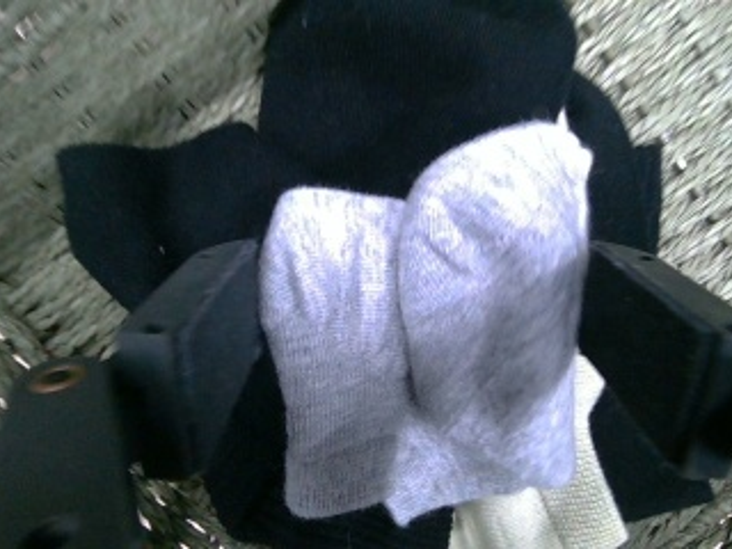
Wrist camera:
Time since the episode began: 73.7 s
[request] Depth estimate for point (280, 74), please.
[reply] approximately 0.132 meters
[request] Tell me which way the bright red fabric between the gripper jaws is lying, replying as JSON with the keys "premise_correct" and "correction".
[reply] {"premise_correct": false, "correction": "The fabric between the jaws is light grey, not bright red."}
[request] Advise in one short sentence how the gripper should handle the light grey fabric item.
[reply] Close the jaws gently around the folded fabric and lift slowly so it doesn't drag the other items along.
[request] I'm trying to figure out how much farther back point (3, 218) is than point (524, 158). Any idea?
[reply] approximately 0.059 meters
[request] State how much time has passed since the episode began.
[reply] 73.7 seconds
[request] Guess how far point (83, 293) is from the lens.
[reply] approximately 0.151 meters
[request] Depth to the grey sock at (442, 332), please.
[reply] approximately 0.098 meters
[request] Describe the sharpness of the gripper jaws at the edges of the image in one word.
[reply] Blurry
